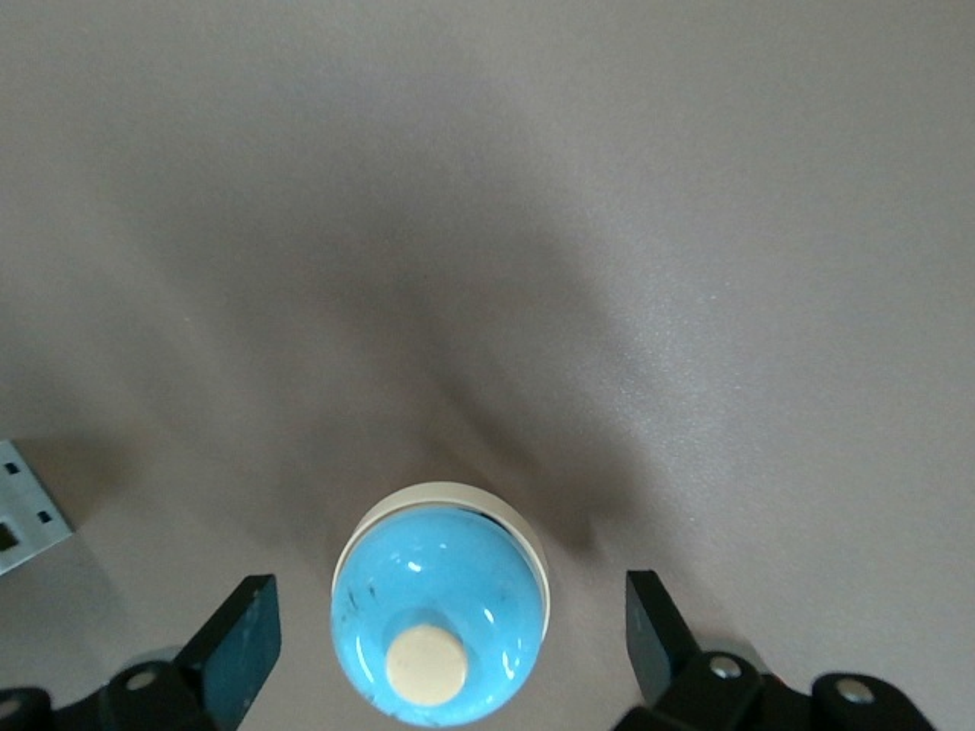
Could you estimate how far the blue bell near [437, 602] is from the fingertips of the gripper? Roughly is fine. 22 mm.
